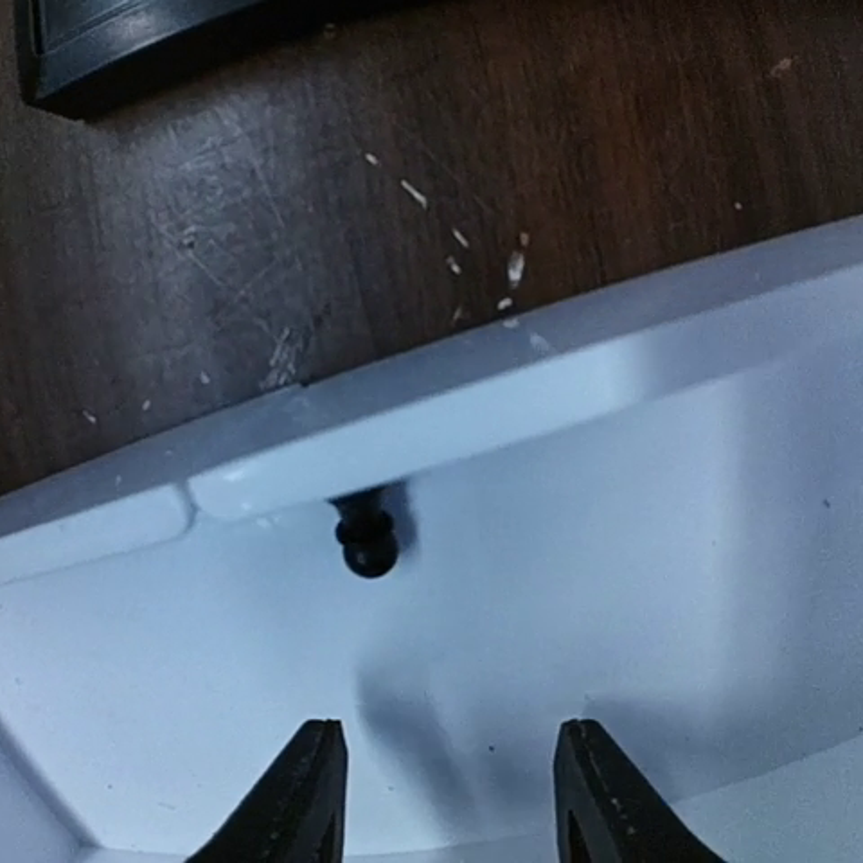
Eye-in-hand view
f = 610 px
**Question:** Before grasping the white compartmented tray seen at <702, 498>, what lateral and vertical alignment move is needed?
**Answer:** 3.8 cm right and 4.2 cm up.

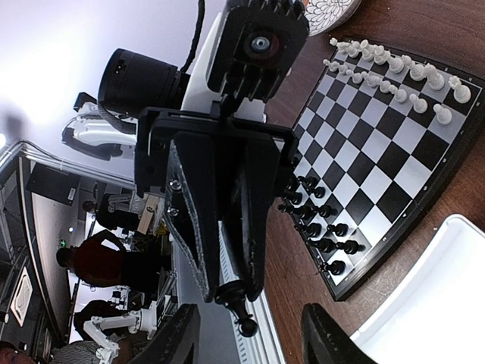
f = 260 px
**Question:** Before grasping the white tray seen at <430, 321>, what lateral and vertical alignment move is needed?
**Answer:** 16.1 cm right and 9.4 cm down.

